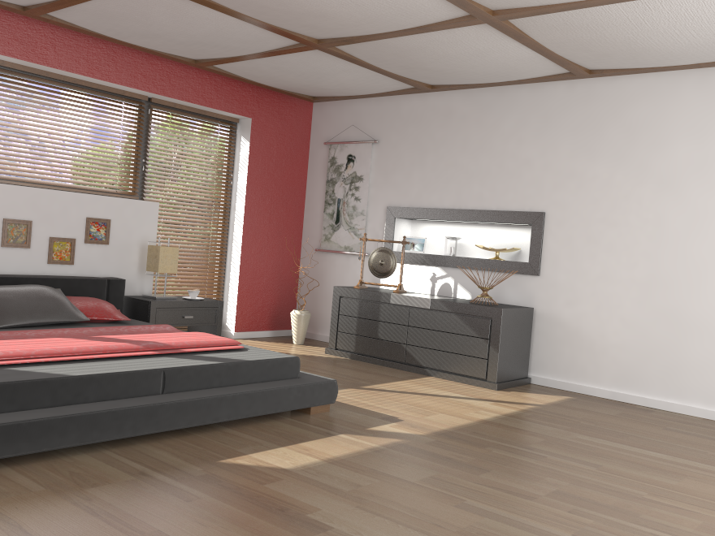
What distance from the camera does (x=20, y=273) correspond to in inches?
205

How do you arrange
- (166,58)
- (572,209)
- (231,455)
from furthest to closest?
(166,58) > (572,209) > (231,455)

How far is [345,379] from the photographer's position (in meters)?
5.25

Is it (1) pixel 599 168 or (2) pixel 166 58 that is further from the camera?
(2) pixel 166 58

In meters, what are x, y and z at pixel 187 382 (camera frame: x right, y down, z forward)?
(-0.84, 0.57, 3.58)

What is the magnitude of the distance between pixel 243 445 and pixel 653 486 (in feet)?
6.17

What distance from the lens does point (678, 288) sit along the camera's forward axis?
5.03 metres

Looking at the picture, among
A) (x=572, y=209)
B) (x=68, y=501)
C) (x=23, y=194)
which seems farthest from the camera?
(x=572, y=209)

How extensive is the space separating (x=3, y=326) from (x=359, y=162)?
3674mm

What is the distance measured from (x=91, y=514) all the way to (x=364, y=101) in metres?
5.25

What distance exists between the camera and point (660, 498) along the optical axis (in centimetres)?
308

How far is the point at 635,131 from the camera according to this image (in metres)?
5.26

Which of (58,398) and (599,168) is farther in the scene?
(599,168)

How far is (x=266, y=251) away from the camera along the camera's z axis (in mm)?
7118

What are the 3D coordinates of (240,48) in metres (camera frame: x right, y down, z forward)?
(-0.86, -1.61, 5.28)

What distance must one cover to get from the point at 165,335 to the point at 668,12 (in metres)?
3.31

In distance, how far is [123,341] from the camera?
12.7 ft

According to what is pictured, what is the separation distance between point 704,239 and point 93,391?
4024mm

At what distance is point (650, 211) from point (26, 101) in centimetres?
467

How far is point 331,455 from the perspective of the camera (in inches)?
131

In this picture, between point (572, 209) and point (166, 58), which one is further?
point (166, 58)

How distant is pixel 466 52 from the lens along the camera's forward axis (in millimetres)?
4823

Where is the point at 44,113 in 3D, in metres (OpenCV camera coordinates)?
(-2.38, -1.18, 5.53)
